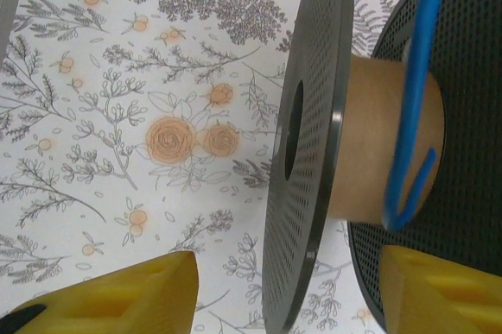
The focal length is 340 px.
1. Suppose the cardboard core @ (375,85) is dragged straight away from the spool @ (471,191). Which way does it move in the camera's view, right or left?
left
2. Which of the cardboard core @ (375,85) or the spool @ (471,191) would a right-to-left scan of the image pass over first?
the spool
